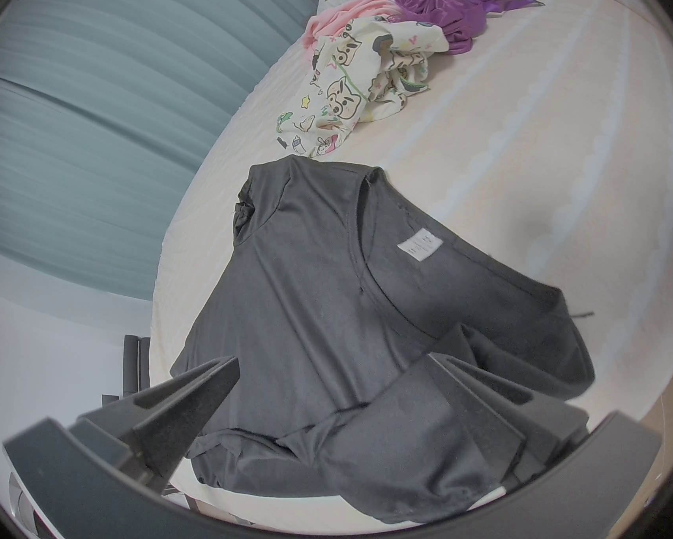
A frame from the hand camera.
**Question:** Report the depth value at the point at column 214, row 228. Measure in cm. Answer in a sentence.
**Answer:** Along the camera's viewing axis, the point at column 214, row 228 is 44 centimetres out.

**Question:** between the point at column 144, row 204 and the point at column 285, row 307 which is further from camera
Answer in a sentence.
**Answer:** Of the point at column 144, row 204 and the point at column 285, row 307, the more distant from the viewpoint is the point at column 144, row 204.

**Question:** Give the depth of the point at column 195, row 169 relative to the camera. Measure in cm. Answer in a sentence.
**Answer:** The camera depth at the point at column 195, row 169 is 120 centimetres.

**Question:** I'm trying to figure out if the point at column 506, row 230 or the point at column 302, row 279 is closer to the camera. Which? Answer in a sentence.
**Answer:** Out of the point at column 506, row 230 and the point at column 302, row 279, closest to the camera is the point at column 506, row 230.

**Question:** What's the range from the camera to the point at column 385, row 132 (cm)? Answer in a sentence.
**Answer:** Measured from the camera, the point at column 385, row 132 is 20 centimetres away.

